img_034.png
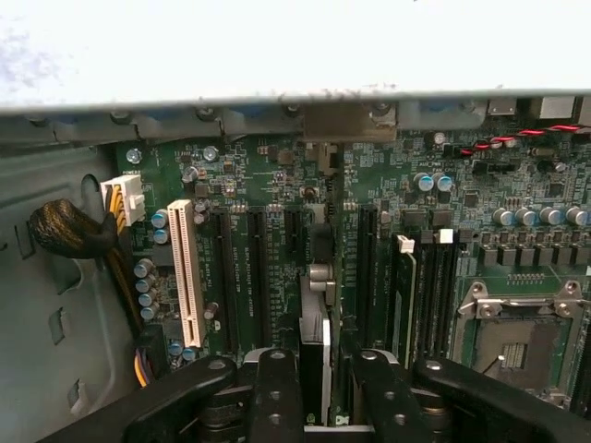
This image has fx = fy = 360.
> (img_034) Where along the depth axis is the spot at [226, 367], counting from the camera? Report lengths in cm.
10
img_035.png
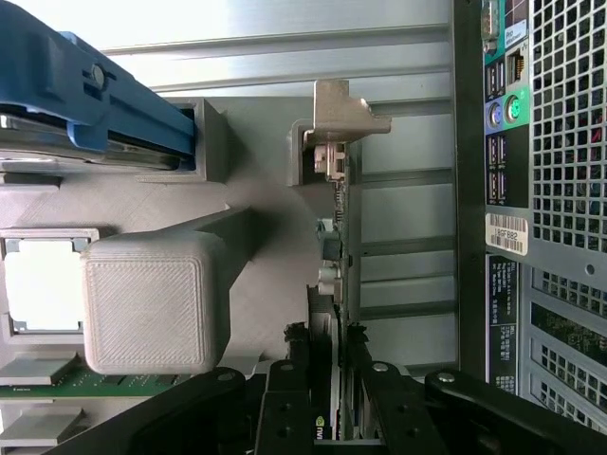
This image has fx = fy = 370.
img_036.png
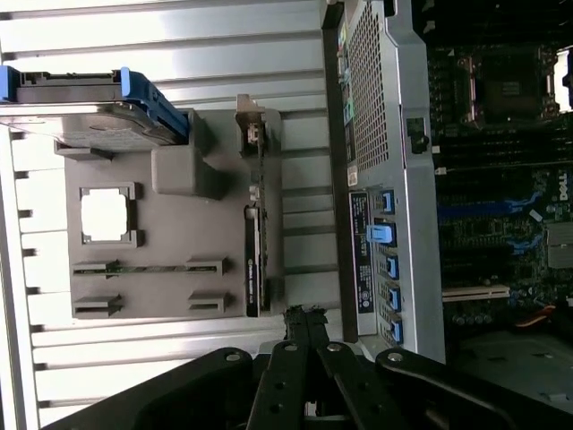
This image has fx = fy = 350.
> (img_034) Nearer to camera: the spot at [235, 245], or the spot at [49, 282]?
spot at [49, 282]
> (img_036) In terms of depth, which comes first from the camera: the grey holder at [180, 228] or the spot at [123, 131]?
spot at [123, 131]
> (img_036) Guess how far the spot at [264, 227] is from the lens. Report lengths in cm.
31
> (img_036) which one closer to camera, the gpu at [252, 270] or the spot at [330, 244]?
gpu at [252, 270]
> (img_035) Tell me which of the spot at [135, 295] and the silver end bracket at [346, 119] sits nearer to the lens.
spot at [135, 295]
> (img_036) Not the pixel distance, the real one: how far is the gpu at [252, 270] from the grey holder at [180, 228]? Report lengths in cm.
11
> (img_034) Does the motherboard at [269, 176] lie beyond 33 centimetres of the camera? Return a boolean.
False
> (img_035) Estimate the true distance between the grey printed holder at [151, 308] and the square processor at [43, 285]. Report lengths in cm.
17
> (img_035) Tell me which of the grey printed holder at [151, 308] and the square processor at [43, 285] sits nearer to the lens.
grey printed holder
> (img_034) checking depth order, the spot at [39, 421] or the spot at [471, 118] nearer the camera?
spot at [471, 118]
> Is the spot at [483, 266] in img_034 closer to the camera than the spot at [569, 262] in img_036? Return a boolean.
True
